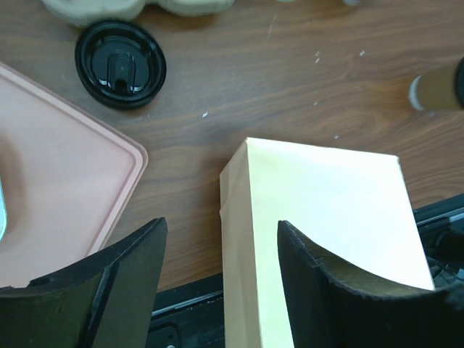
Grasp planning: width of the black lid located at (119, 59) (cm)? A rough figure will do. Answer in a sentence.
A gripper closing on the black lid located at (119, 59) needs an opening of about 9 centimetres.
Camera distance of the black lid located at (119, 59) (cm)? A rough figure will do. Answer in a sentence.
The black lid located at (119, 59) appears at a camera distance of 31 centimetres.
